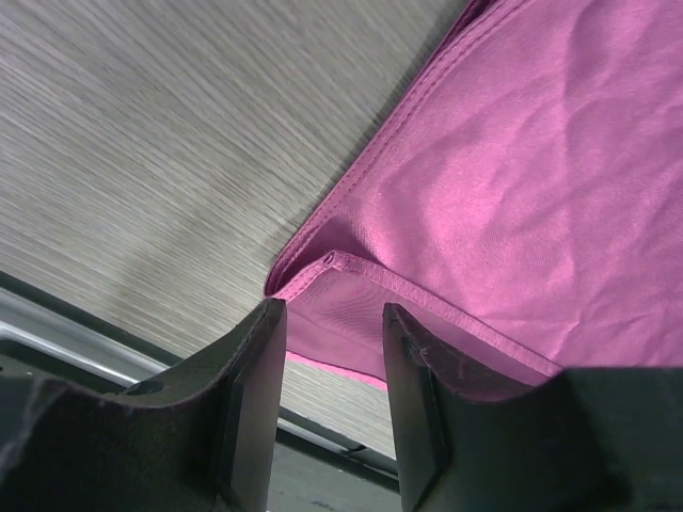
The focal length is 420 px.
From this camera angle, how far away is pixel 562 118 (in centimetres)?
15.8

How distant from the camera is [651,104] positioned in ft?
0.507

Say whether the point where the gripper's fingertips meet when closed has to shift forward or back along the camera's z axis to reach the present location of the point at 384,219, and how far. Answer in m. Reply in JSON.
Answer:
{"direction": "forward", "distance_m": 0.035}

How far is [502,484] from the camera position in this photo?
0.169 ft

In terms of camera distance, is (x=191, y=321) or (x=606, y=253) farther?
(x=191, y=321)

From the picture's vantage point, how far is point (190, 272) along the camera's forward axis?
205 millimetres

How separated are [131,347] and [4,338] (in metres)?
0.068

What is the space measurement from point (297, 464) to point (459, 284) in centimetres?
21.9

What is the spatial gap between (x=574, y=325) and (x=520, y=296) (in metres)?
0.045

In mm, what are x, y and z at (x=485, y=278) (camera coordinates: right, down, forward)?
(71, 10, 209)

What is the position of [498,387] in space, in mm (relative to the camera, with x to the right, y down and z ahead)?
(27, 22, 71)

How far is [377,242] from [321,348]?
0.081m

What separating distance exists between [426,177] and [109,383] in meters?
0.231

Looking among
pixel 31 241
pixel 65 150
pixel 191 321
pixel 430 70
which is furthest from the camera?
pixel 191 321

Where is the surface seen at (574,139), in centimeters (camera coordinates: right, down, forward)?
(9.1, -4.7, 16.3)

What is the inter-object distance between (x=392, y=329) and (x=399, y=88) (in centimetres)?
8.7

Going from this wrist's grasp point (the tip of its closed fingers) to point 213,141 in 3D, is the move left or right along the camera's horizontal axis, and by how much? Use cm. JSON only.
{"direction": "left", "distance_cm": 4.6}

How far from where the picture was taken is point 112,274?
205 millimetres

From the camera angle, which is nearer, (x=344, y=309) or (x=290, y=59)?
(x=290, y=59)

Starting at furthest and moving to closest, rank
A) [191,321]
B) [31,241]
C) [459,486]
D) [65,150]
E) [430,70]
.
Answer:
[191,321] > [31,241] > [65,150] > [430,70] > [459,486]

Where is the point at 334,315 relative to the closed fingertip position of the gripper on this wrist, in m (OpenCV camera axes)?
(-0.001, 0.012, 0.071)

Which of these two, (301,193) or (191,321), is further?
(191,321)

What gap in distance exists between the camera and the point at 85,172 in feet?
0.555

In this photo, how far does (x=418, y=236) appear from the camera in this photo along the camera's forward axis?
19.2 centimetres

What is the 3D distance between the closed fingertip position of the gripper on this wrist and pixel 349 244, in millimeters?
49

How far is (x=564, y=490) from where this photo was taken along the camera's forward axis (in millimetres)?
38

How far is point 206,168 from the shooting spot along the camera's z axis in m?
0.169
